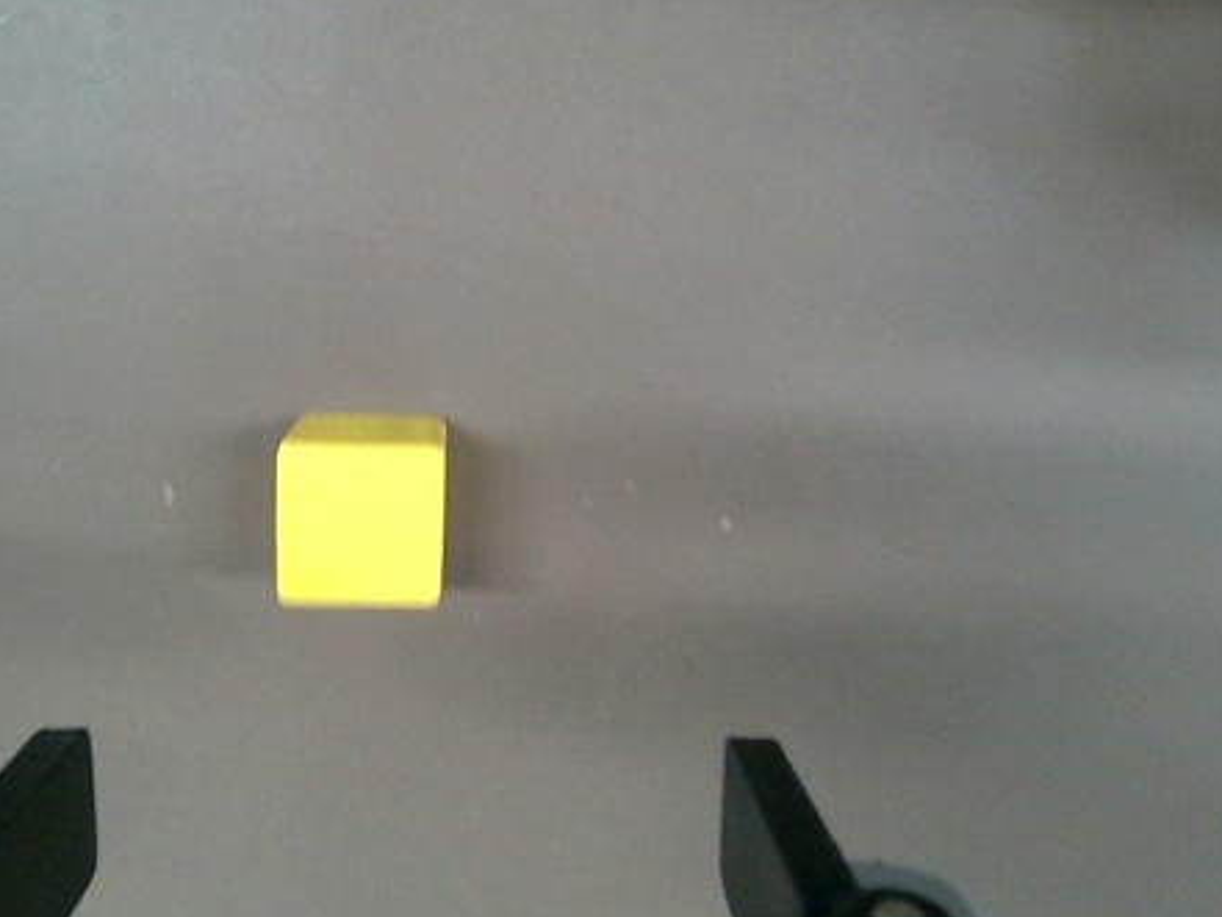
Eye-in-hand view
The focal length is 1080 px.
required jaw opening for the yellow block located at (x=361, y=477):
4.8 centimeters
